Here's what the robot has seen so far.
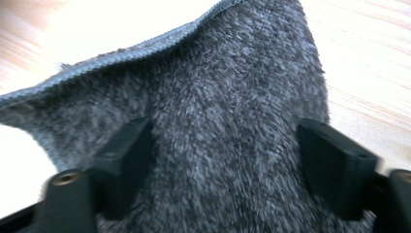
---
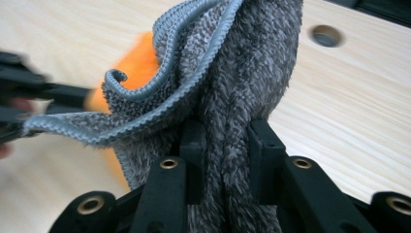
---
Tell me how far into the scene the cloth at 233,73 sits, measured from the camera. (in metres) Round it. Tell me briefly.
The cloth at 233,73 sits 0.09 m from the camera.
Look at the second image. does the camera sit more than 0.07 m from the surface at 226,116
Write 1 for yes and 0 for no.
1
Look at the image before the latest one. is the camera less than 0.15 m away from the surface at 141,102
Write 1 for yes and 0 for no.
1
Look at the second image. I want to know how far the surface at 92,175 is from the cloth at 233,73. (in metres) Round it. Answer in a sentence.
The segment joining the surface at 92,175 and the cloth at 233,73 has a length of 0.20 m.
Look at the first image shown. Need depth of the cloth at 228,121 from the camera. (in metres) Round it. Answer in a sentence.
Along the camera's viewing axis, the cloth at 228,121 is 0.09 m out.
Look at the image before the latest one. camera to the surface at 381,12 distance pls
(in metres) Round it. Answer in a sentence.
The distance from the camera to the surface at 381,12 is 0.13 m.
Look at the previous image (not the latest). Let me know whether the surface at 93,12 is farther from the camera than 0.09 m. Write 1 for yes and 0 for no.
1
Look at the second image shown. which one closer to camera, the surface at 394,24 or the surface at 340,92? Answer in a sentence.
Between the surface at 394,24 and the surface at 340,92, the one closer to the camera is the surface at 340,92.
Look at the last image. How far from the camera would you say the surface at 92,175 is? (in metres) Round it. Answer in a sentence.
The photo places the surface at 92,175 at a depth of 0.22 m.
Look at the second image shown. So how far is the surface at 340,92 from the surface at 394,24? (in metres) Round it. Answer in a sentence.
The surface at 394,24 lies at a distance from the surface at 340,92 of about 0.18 m.
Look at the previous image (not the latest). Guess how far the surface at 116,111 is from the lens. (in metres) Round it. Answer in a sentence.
Seen from the camera, the surface at 116,111 lies at a depth of 0.09 m.
